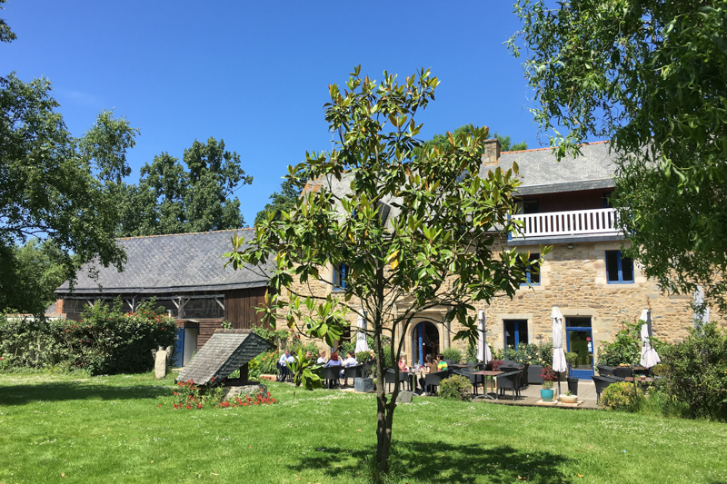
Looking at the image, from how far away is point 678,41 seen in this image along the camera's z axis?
174 inches

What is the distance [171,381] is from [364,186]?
552 inches

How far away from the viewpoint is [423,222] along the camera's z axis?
19.1ft

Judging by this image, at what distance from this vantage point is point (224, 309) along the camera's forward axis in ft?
80.3

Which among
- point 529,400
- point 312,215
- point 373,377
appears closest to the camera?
point 312,215

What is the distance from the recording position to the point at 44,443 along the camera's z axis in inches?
309

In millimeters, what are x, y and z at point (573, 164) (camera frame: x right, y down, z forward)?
(8754, -3214, 21203)

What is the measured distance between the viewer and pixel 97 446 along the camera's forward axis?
25.3 feet

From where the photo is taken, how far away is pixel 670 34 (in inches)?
175

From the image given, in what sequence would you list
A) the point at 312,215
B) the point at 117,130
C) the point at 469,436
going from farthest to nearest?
1. the point at 117,130
2. the point at 469,436
3. the point at 312,215

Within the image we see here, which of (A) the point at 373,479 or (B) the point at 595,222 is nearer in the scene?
(A) the point at 373,479

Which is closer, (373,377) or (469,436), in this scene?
(469,436)

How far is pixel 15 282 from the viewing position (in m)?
12.5

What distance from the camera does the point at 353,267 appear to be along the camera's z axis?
18.1 feet

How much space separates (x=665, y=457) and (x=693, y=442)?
3.82ft

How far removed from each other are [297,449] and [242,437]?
1.24 meters

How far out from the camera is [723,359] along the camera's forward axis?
33.1 feet

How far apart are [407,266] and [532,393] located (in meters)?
11.4

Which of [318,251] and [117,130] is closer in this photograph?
[318,251]

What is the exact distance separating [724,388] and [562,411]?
10.1 feet

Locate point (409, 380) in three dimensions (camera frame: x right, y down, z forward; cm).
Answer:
(131, 397, 1453)

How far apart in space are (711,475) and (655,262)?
8.91 feet

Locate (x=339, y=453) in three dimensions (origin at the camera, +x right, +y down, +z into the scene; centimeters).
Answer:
(-35, 309, 744)
